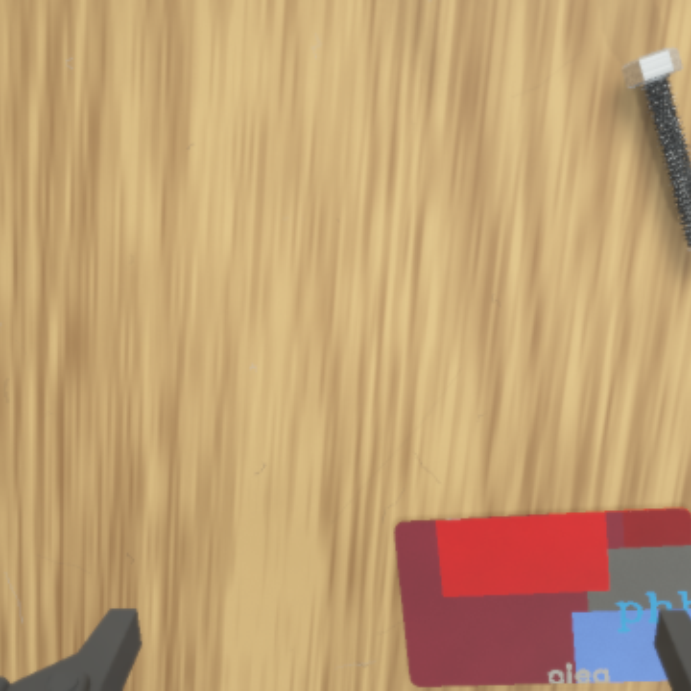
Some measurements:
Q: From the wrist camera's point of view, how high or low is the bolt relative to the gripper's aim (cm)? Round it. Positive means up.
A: 9
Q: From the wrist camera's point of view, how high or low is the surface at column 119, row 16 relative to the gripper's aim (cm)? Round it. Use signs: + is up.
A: 12
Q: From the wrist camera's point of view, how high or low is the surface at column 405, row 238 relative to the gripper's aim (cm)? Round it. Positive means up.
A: 6
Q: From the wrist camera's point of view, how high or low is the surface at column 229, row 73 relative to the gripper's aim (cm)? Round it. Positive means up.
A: 10
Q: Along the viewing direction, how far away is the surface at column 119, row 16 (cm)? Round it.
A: 22
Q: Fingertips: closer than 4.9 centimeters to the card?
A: No.
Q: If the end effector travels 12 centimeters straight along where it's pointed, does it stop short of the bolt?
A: No.
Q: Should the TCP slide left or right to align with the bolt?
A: right
